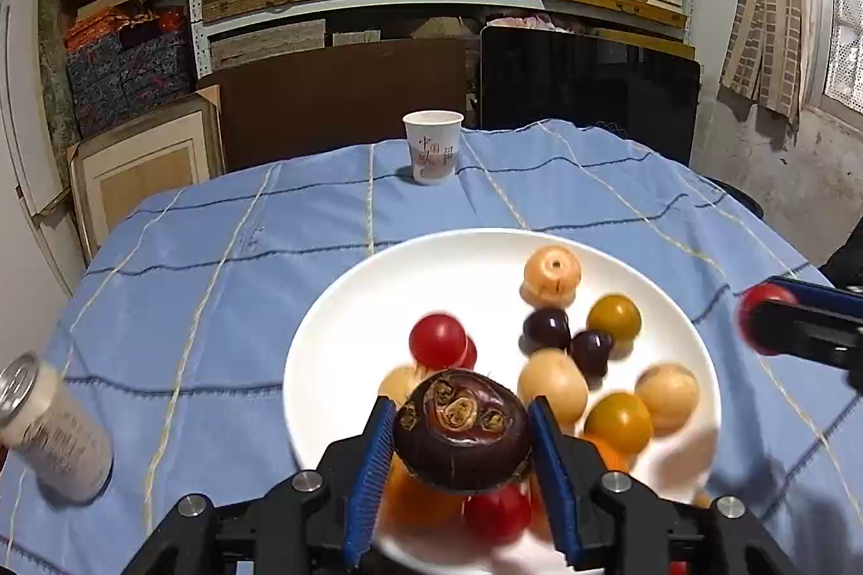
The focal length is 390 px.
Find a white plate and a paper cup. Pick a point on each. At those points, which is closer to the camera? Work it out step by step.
White plate: at (351, 299), depth: about 26.1 cm
Paper cup: at (432, 146), depth: about 43.4 cm
Depths: 26.1 < 43.4
Closer to the camera: white plate
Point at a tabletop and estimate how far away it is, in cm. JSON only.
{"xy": [210, 305], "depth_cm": 29.4}
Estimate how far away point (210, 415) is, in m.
0.215
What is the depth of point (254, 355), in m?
0.256
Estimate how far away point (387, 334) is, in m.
0.263
